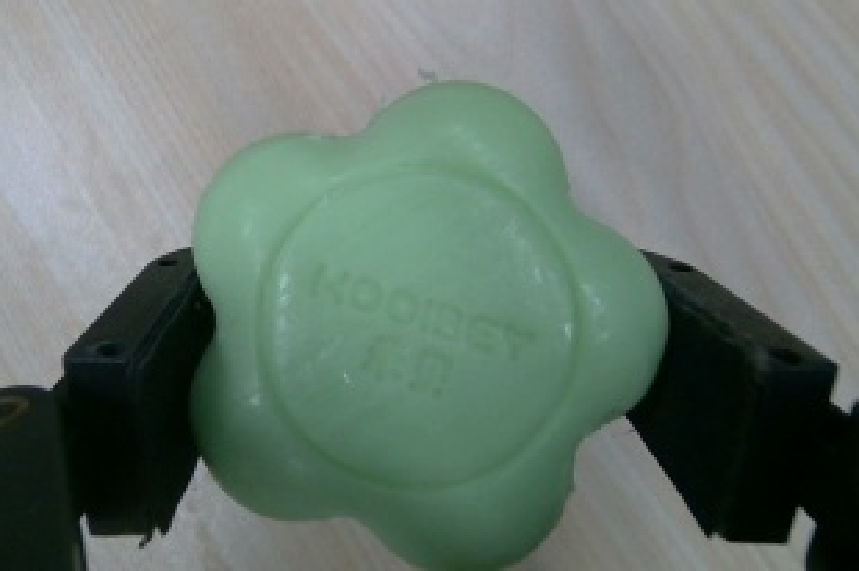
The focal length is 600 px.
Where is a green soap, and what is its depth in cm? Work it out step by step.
Pixel: (441, 320)
Edge pixels: (218, 321), (667, 329)
Size in pixels = sqrt((667 - 218)^2 + (329 - 321)^2) = 449 px
Physical size ≈ 5.6 cm
Distance = focal length * physical size / size in pixels = 600 * 5.6 / 449 = 7.5 cm
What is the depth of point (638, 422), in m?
0.089
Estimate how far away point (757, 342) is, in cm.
6.8
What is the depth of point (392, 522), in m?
0.072
